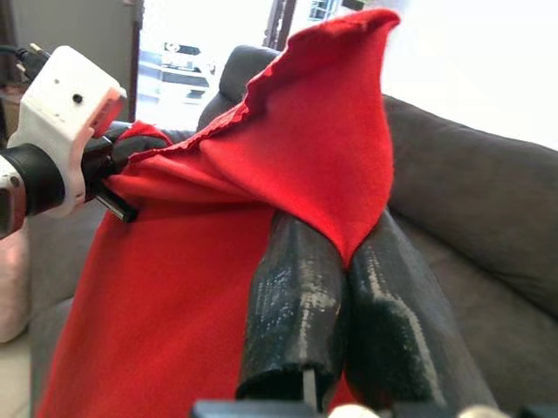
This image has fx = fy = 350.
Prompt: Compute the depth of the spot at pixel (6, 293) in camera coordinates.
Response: Around 0.848 m

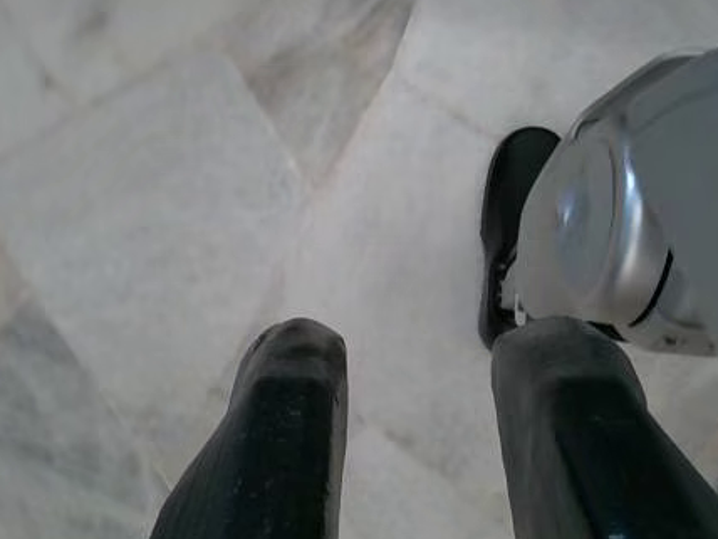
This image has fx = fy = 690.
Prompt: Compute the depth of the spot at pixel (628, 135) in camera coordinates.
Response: Around 0.214 m

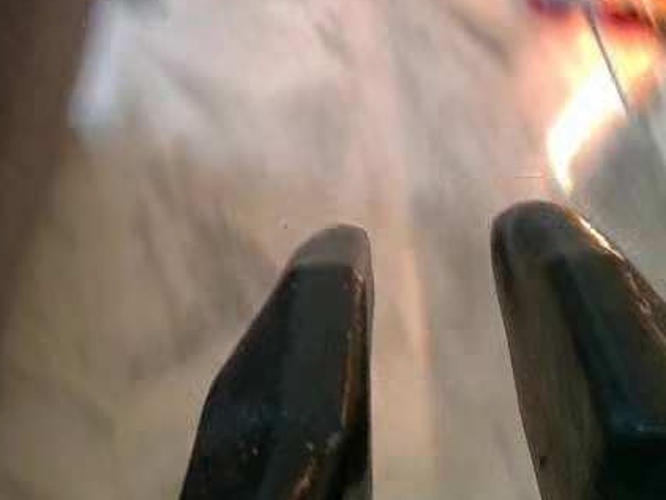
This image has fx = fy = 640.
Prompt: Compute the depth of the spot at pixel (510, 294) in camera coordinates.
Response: Around 0.087 m

